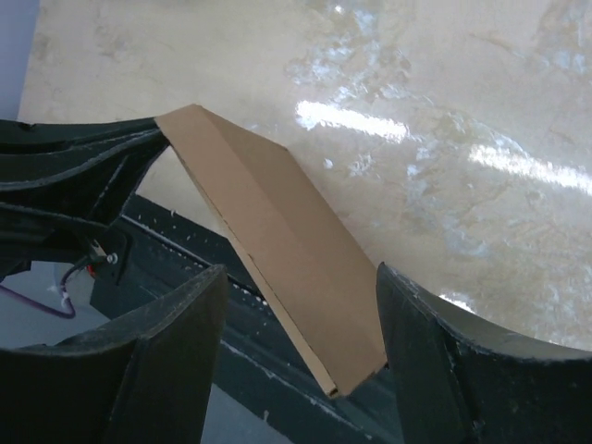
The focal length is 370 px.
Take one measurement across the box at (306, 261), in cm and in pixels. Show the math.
Real size ≈ 19.2 cm
Edge pixels: (213, 113), (375, 371)
Size in the image = √((375 - 213)² + (371 - 113)²) = 305 px
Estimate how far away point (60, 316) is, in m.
0.533
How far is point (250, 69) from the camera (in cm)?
38.1
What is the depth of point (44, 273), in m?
0.556
